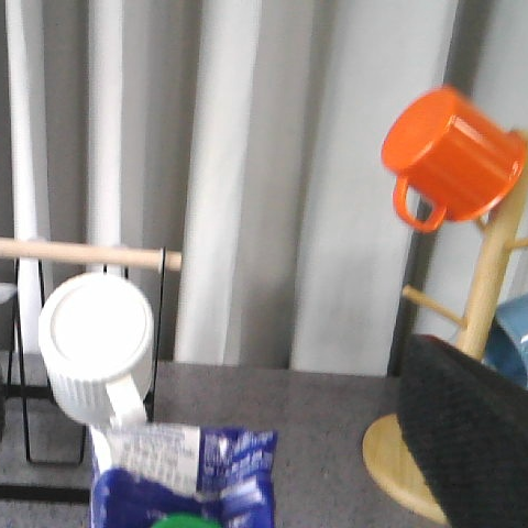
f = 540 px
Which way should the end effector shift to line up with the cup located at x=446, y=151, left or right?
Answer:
Right.
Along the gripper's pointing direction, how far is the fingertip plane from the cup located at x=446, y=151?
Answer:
~26.3 cm.
